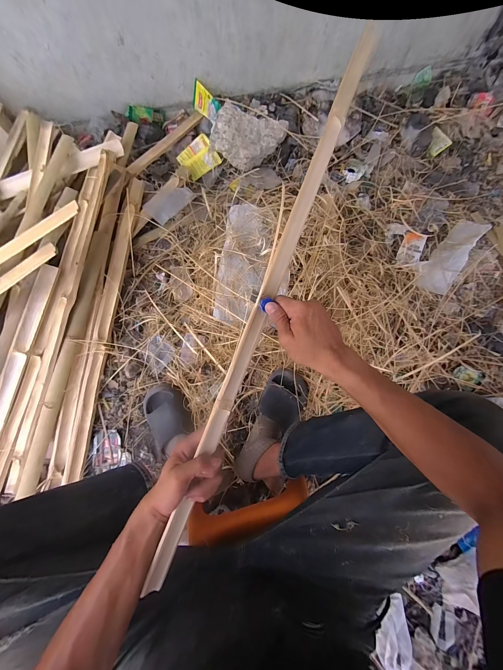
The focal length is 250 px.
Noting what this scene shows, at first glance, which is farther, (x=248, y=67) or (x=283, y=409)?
(x=248, y=67)

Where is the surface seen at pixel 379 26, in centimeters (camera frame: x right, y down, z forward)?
(38.0, -91.7, 74.5)

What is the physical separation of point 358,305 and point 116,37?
95.4 centimetres

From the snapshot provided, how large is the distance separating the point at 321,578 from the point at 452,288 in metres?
0.788

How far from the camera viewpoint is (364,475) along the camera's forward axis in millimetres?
399

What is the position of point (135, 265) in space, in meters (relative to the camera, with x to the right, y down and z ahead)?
(-0.356, -0.214, 0.768)

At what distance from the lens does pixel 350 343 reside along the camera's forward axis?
24.91 inches

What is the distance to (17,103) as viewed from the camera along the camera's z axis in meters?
0.755

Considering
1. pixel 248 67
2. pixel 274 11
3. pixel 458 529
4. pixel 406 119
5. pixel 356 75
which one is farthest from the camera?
pixel 406 119

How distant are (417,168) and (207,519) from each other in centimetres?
120.2

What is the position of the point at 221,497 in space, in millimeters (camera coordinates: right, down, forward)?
(-74, 409, 633)

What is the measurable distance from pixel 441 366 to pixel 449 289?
0.232m

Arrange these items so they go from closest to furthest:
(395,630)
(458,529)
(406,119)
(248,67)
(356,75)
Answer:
(458,529) → (356,75) → (395,630) → (248,67) → (406,119)

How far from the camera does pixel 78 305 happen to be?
2.181ft

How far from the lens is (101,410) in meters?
0.683

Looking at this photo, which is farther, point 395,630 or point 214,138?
point 214,138

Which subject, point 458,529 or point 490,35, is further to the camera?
point 490,35

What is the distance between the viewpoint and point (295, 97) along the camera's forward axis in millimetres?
851

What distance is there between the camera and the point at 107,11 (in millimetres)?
620

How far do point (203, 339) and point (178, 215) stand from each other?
0.410 metres

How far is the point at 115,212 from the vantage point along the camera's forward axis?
28.99 inches

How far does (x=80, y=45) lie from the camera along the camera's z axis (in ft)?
2.188

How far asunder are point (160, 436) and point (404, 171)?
112.2cm
